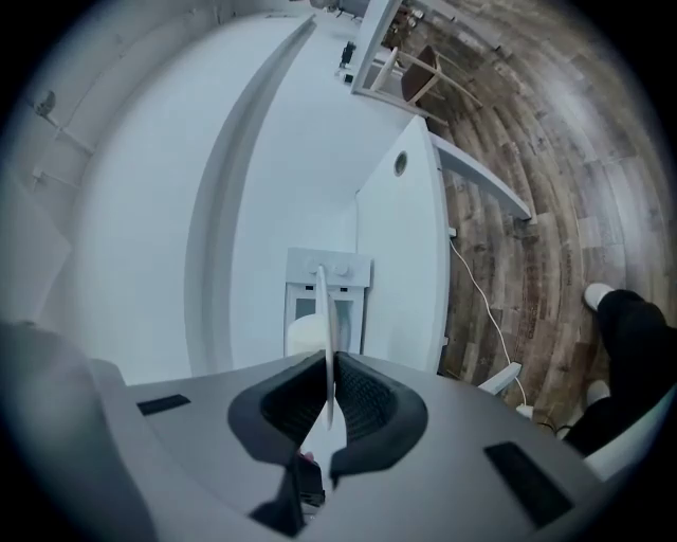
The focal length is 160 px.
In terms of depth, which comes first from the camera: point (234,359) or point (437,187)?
point (437,187)

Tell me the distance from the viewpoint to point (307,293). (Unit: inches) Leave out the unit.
17.9

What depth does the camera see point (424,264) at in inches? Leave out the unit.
10.6

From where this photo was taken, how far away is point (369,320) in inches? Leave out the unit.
18.6

